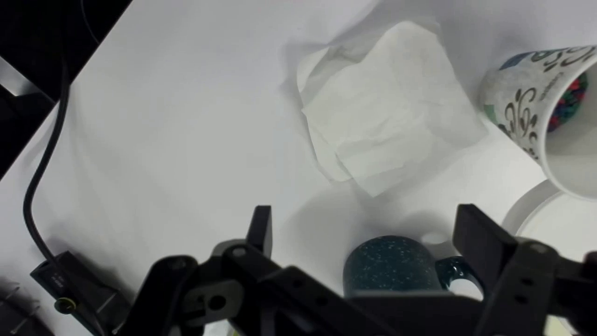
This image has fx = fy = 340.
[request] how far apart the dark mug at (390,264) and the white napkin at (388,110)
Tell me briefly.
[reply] Straight-line distance, the dark mug at (390,264) to the white napkin at (388,110): 13.0cm.
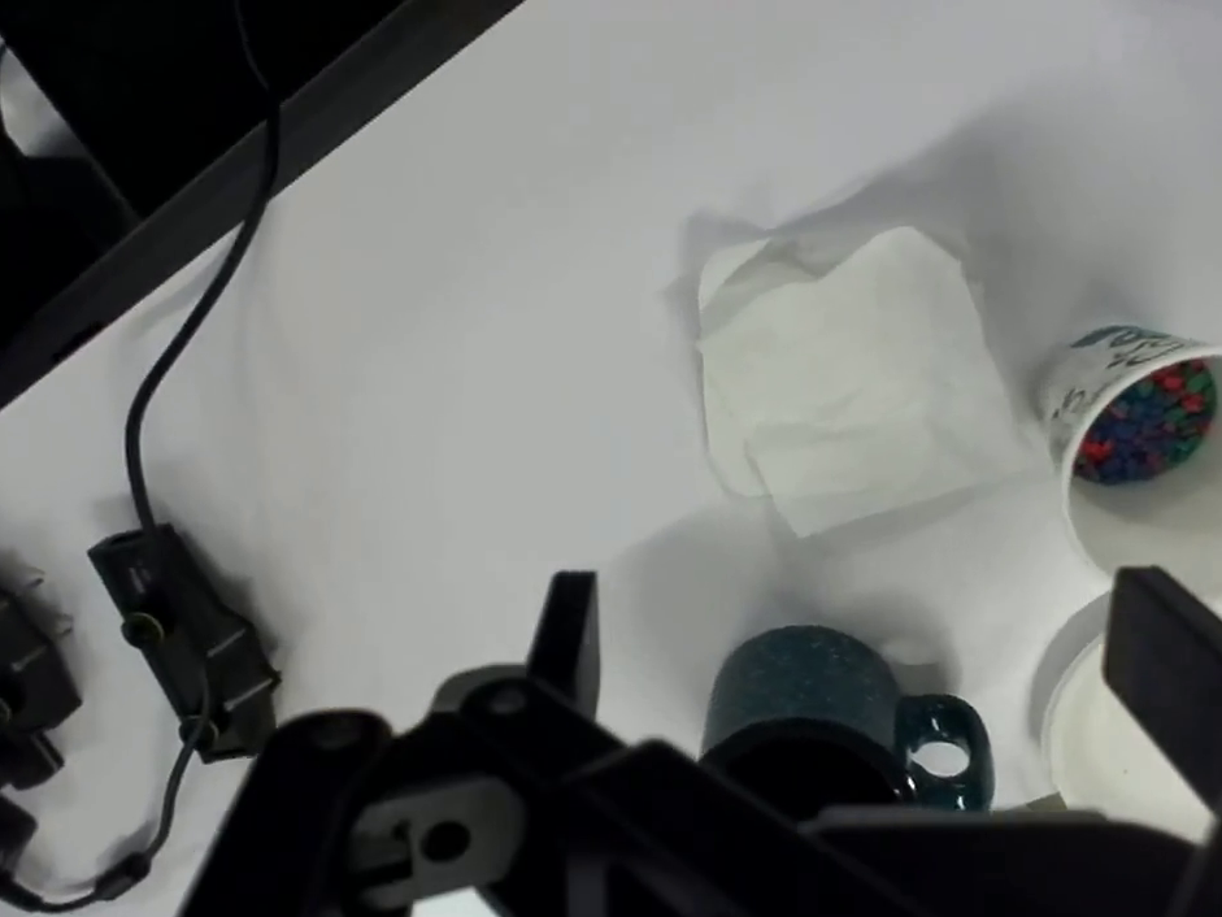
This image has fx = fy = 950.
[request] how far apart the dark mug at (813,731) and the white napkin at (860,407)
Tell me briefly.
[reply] Straight-line distance, the dark mug at (813,731) to the white napkin at (860,407): 14.4cm.
